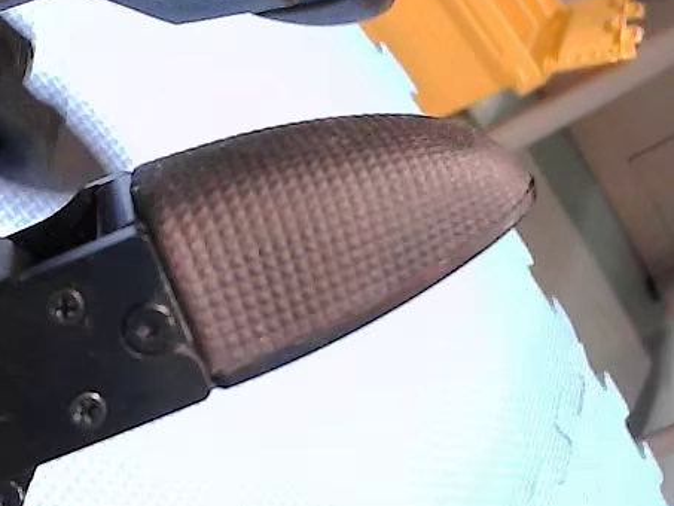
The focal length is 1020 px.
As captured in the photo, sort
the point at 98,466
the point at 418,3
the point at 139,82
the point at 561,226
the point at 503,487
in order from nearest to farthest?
1. the point at 98,466
2. the point at 139,82
3. the point at 503,487
4. the point at 418,3
5. the point at 561,226

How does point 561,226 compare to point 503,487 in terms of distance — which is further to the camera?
point 561,226

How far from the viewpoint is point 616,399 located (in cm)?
53.4

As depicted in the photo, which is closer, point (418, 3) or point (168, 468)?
point (168, 468)

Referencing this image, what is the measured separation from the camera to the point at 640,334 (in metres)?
2.340

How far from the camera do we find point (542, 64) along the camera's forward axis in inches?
62.54

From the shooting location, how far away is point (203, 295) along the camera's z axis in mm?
83

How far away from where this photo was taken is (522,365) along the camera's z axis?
46.3 cm

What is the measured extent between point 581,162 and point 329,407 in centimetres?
221.7

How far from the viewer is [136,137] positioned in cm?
32.8

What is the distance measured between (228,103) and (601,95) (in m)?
1.342

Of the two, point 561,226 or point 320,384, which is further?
point 561,226

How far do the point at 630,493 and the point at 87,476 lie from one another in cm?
34.3

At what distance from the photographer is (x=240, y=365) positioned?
84mm

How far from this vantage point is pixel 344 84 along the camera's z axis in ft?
1.446

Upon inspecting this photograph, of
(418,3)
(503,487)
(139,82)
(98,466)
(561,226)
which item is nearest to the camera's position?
(98,466)

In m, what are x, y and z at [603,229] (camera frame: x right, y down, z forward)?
(0.663, -0.059, 2.405)

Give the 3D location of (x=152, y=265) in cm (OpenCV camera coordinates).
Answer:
(-1.5, 0.1, 8.2)

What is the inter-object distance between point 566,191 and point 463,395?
77.60 inches

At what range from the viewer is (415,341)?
40.3cm

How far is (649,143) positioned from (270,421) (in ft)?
7.510

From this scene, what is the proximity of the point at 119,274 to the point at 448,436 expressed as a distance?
327 mm

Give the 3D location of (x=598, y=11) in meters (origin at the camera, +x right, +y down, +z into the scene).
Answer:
(0.474, -0.429, 1.680)
